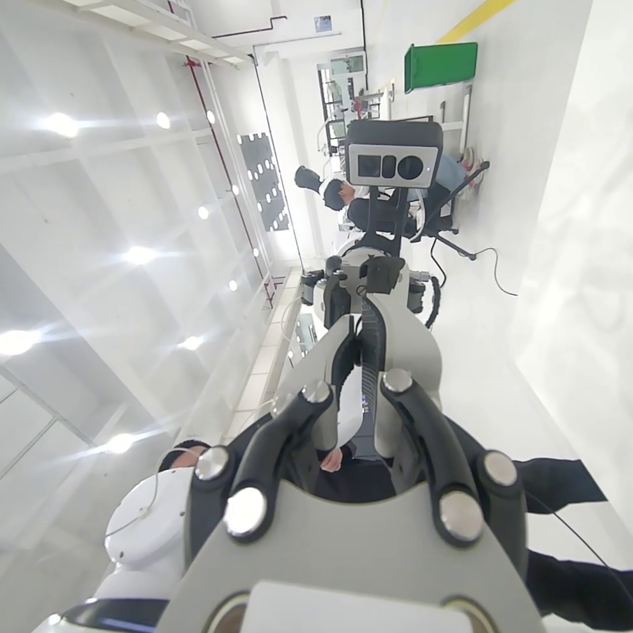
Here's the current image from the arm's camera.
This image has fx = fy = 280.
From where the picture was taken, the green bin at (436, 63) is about 194 cm away.
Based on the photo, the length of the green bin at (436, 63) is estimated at 49 cm.
